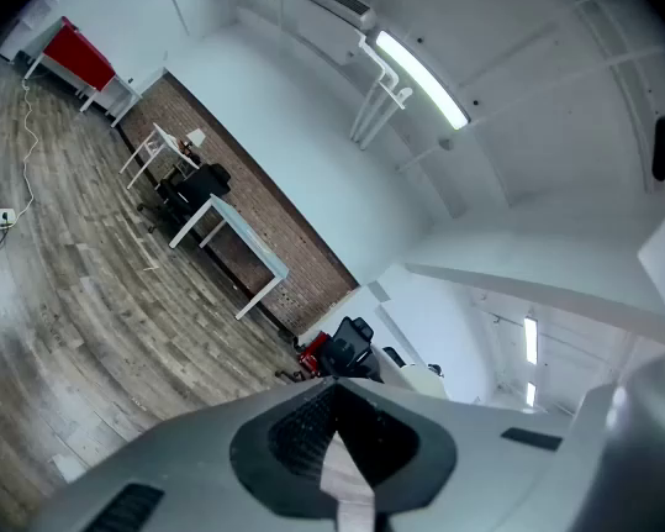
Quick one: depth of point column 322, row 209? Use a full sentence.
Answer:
Point column 322, row 209 is at a depth of 2.78 metres.
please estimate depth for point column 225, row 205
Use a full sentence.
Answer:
The camera is separated from point column 225, row 205 by 2.10 metres.
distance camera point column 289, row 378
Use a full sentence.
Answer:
From the lens, point column 289, row 378 is about 1.81 metres away.
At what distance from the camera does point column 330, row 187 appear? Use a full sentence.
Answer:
The z-distance from the camera to point column 330, row 187 is 2.77 metres.
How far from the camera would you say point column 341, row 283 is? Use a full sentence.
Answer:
Relative to the camera, point column 341, row 283 sits at a depth of 3.07 metres.
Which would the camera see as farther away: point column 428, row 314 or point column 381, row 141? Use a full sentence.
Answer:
Seen from the camera, of point column 428, row 314 and point column 381, row 141 the further one is point column 428, row 314.
